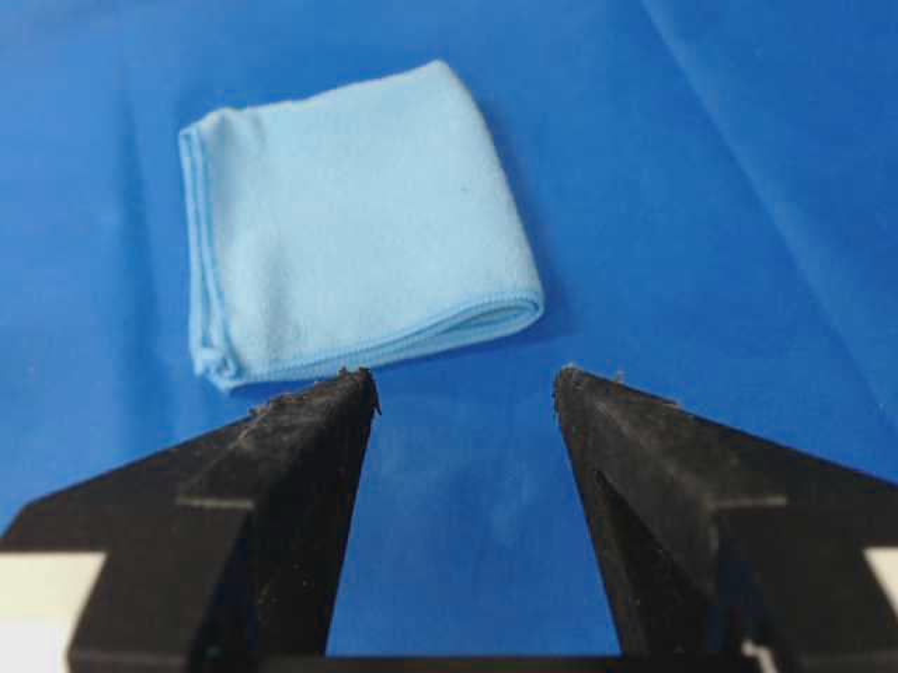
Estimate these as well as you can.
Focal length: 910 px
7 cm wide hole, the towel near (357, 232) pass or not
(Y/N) N.
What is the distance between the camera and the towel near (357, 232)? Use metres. Approximately 0.401 m.
